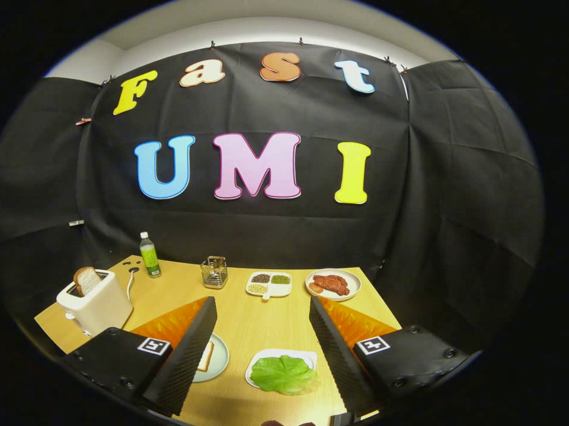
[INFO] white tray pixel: (297,355)
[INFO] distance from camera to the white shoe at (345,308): Not visible.
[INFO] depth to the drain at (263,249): Not visible.
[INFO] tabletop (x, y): (244,322)
